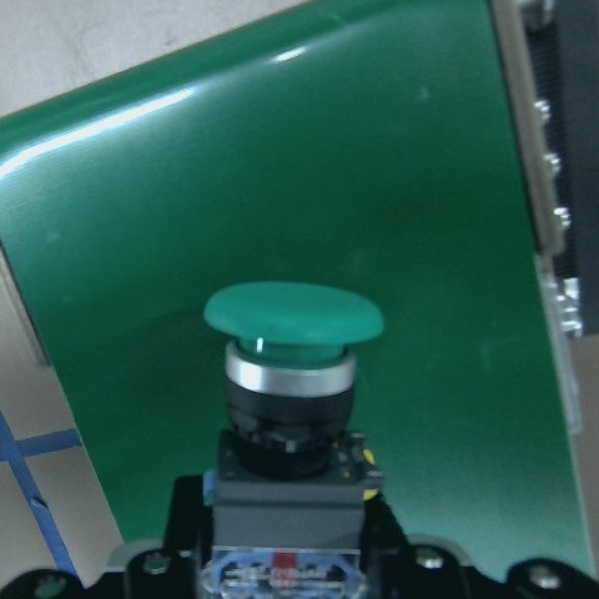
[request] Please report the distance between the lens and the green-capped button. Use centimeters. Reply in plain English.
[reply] 13.1cm, roughly.
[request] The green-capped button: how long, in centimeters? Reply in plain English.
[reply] close to 4.2cm
